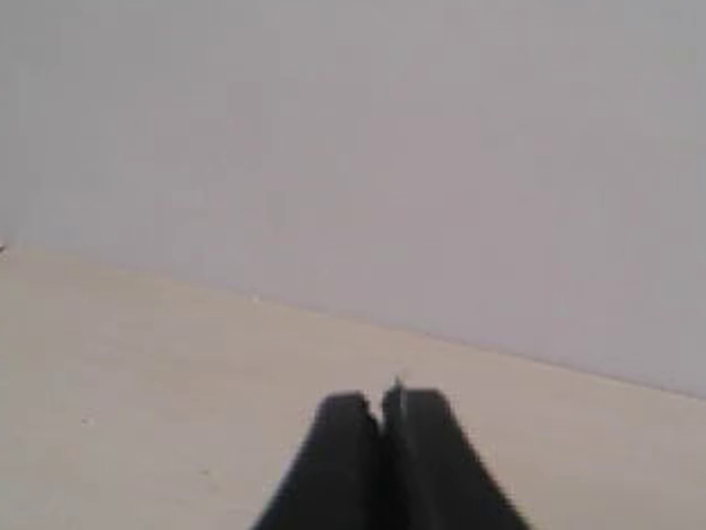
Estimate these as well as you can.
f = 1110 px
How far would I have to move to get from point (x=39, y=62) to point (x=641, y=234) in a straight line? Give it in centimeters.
38.4 cm

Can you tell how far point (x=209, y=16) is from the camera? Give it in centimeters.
65.1 cm

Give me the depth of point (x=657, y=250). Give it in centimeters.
66.2 cm

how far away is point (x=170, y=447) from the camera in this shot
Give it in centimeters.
58.8 cm

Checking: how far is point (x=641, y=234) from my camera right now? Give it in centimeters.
65.9 cm

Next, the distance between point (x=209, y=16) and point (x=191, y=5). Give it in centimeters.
1.3 cm

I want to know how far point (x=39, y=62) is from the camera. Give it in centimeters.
69.3 cm

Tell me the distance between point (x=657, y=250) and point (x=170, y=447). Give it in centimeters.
30.3 cm

